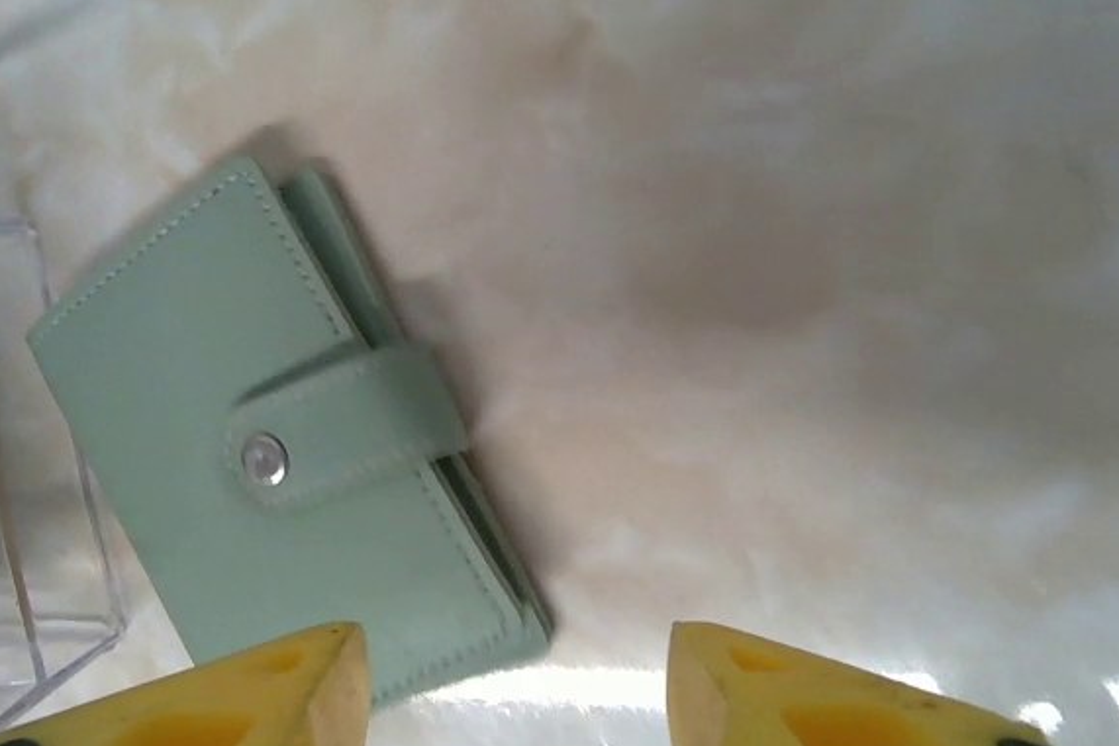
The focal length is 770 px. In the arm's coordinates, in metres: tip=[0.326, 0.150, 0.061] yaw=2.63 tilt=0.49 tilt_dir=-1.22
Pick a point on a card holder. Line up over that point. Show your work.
Card holder: pixel (281, 441)
Spot straight below the gripper: (622, 527)
Gap right in the picture ≈ -0.060 m
Gap up in the picture ≈ 0.015 m
Picture right, in the arm's axes = (cos(yaw), sin(yaw)) = (cos(2.63), sin(2.63)) = (-0.872, 0.490)
Picture up, in the arm's axes = (-sin(yaw), cos(yaw)) = (-0.490, -0.872)
Move = gap right · picture right + gap up · picture up = -0.060 · (-0.872, 0.490) + 0.015 · (-0.490, -0.872) = (0.045, -0.042) m
New position = tip + move = (0.326, 0.150) + (0.045, -0.042) = (0.371, 0.108) m
Length of the move = √(0.045² + (-0.042)²) = 0.062 m
Already lined up (within 0.02 m)? 0.062 ≥ 0.02, so no
